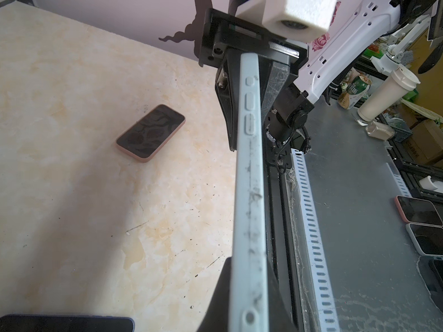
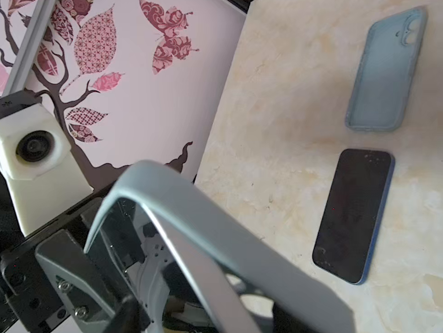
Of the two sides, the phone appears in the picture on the right.
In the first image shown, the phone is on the left.
